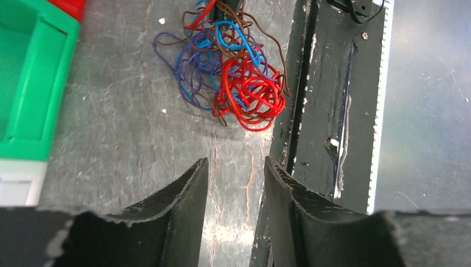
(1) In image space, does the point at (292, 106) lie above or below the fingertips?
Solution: above
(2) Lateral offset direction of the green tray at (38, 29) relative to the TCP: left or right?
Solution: left
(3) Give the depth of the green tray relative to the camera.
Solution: approx. 18.1 cm
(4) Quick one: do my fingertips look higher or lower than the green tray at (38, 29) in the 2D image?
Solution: lower
